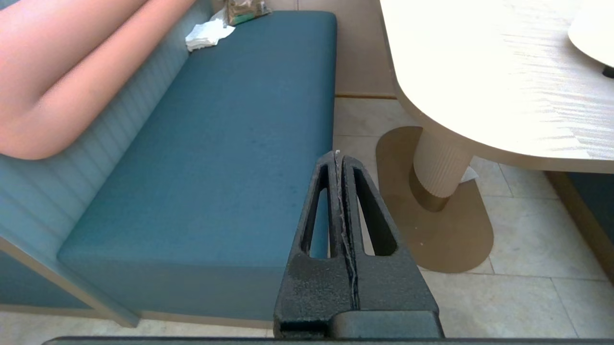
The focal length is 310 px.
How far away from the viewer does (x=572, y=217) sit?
1.277m

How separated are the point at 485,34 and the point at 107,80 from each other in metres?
0.720

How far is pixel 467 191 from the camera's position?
4.378 feet

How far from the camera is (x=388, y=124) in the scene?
1.652m

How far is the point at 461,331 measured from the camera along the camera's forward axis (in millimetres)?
984

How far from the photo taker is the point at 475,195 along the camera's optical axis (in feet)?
4.332

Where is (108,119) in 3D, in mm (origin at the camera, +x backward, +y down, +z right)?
(-724, -131, -464)

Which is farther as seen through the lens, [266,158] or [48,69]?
[266,158]

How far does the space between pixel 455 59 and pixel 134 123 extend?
0.765m

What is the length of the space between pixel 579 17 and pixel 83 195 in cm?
94.4

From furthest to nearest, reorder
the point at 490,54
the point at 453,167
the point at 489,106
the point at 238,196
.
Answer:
1. the point at 453,167
2. the point at 238,196
3. the point at 490,54
4. the point at 489,106

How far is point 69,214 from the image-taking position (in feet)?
1.999

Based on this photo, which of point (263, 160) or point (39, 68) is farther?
point (263, 160)

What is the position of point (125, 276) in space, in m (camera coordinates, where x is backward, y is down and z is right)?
(-0.630, 0.202, -0.370)

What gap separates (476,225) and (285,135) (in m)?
0.880

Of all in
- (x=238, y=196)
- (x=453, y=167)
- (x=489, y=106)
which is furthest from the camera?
(x=453, y=167)

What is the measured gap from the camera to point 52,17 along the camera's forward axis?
54.2 centimetres

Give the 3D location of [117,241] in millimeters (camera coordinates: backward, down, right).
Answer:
(-592, 123, -363)

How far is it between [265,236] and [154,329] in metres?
0.581

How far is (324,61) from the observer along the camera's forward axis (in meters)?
1.081

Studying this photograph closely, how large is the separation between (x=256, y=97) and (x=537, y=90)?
68.7cm

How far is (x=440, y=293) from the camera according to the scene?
1064 mm

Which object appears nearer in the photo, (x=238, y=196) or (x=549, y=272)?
(x=238, y=196)
